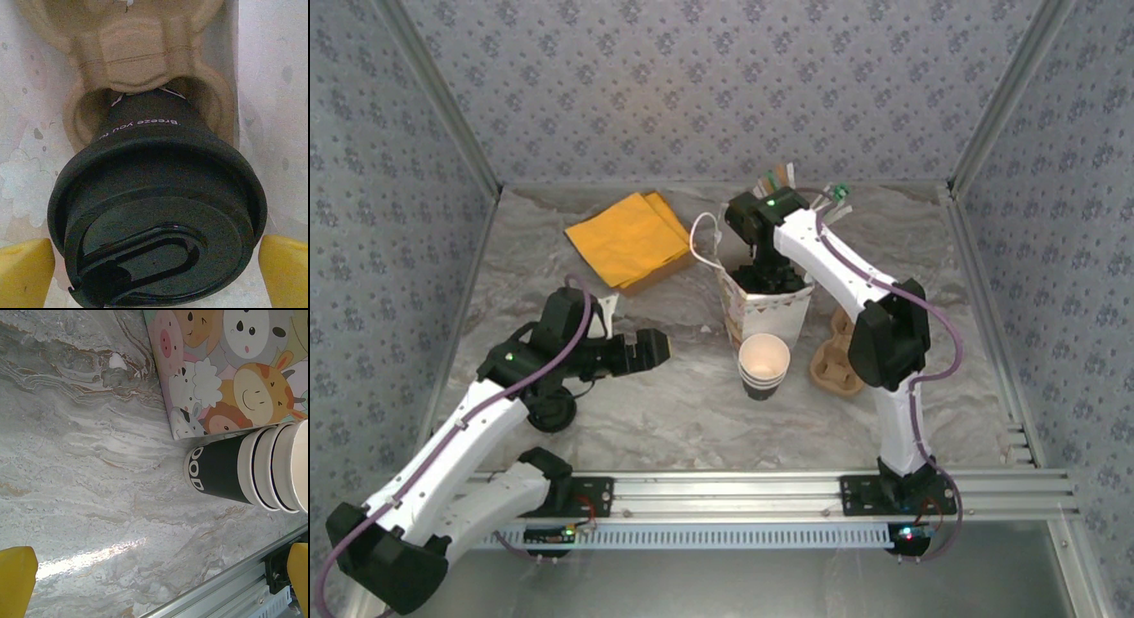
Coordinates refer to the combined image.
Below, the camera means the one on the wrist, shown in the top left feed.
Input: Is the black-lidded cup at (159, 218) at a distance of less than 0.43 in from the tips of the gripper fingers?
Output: nope
